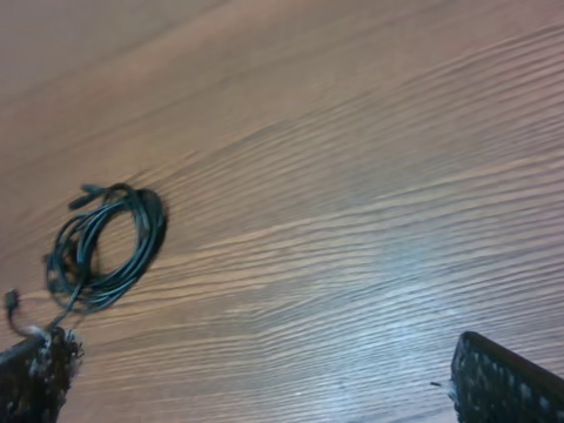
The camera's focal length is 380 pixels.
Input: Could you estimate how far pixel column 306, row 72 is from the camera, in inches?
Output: approximately 16.9 in
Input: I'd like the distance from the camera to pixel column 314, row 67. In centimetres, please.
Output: approximately 42.9 cm
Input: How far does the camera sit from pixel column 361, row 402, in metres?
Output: approximately 0.268 m
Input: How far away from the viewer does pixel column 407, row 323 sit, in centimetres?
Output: approximately 28.2 cm
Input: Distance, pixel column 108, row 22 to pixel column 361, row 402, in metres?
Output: approximately 0.593 m
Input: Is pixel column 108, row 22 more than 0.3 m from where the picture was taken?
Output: yep
